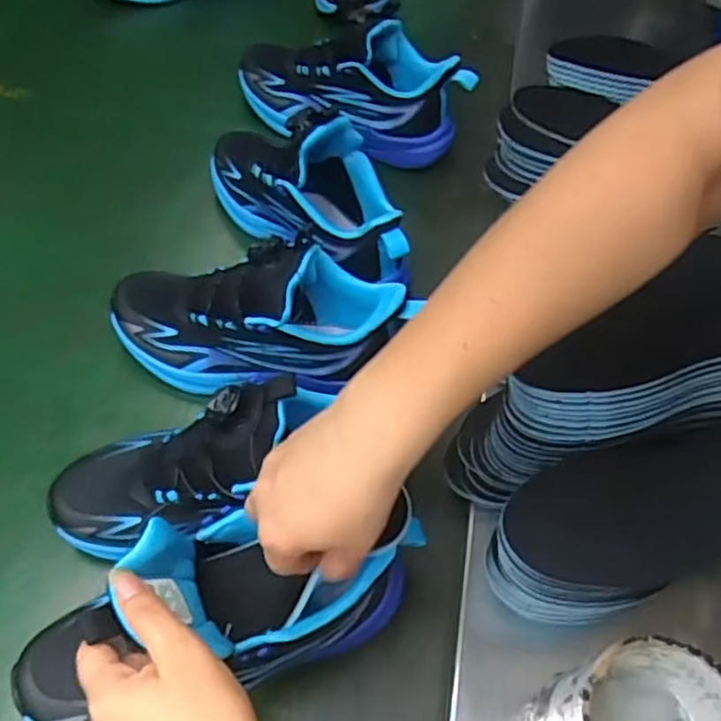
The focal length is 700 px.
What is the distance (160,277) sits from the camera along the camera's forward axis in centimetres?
56.9

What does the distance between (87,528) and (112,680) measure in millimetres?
168

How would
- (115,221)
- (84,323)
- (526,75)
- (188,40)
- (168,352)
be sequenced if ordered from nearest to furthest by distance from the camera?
(168,352)
(84,323)
(115,221)
(188,40)
(526,75)

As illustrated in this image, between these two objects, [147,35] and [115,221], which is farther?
[147,35]

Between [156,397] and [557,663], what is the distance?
37.6 cm

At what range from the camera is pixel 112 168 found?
0.721 metres

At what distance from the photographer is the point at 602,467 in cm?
42.6

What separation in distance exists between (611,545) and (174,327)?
0.349 metres

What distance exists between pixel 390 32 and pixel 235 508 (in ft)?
1.625

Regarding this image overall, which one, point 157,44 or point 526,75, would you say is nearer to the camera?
point 157,44

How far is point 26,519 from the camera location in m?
0.513

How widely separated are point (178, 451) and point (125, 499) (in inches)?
1.92

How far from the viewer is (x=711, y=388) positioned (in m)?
0.436

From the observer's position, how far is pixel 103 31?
85.5cm

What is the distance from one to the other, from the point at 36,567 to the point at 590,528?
1.223ft

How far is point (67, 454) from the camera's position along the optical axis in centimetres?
54.5

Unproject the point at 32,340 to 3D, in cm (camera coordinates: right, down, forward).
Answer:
(-28.7, -1.7, 61.2)

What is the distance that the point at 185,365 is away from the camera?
1.812 feet

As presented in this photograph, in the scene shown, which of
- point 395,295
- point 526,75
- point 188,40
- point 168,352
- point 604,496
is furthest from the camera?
point 526,75

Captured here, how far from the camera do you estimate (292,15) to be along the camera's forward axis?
94.9 cm

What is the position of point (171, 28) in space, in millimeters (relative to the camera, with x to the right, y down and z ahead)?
(-232, -408, 860)

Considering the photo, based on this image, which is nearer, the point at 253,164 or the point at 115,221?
the point at 253,164

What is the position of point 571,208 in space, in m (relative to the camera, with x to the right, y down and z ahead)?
(0.084, -0.061, 0.280)
